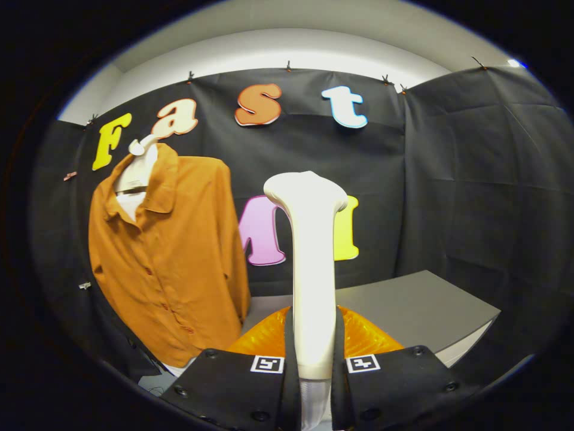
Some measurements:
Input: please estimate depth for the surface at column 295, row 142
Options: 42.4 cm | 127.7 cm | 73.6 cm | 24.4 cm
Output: 73.6 cm
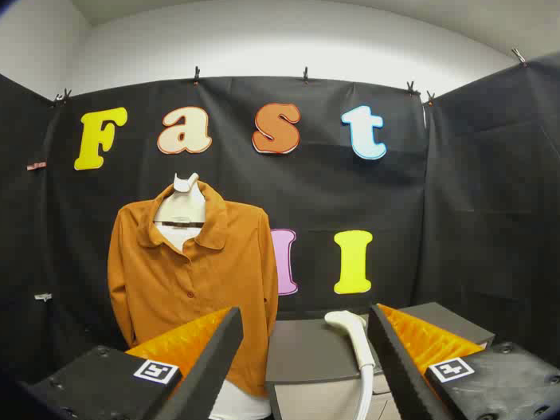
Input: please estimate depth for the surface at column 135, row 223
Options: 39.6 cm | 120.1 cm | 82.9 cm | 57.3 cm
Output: 57.3 cm
